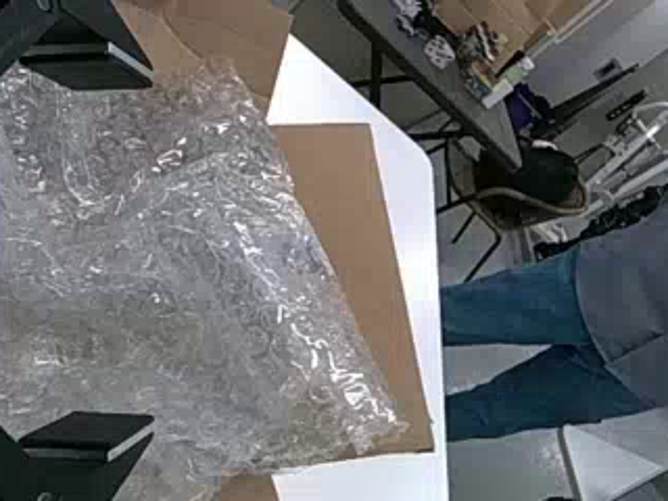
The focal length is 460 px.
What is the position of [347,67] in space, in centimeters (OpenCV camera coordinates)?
(6.4, -82.3, 203.4)

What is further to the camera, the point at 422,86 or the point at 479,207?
the point at 479,207

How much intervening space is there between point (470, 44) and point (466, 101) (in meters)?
0.278

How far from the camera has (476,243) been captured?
2568 mm

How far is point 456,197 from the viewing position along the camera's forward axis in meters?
1.848

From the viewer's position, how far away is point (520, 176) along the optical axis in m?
1.807

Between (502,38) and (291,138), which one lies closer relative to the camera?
(291,138)

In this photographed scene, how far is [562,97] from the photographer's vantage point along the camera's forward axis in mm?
4522

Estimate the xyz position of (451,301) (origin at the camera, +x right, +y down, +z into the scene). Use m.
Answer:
(0.287, 0.124, 1.083)

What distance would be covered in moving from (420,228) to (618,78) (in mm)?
4316

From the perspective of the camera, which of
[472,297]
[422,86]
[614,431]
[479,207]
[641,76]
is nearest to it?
[472,297]

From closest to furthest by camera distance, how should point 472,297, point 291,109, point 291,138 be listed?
point 291,138, point 291,109, point 472,297

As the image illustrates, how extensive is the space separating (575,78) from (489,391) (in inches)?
175.46

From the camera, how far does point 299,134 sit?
30.6 centimetres

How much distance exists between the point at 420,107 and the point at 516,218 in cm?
93.0

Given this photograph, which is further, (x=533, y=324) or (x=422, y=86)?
(x=422, y=86)

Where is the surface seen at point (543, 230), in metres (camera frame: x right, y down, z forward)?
(1.468, -0.139, 3.057)

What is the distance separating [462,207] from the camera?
2.643 meters

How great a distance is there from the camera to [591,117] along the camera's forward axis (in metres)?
4.008

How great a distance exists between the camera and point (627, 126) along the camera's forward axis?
295.8 cm

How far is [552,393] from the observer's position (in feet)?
3.100

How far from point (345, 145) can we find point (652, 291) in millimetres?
743

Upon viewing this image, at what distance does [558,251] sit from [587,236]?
8.30 inches
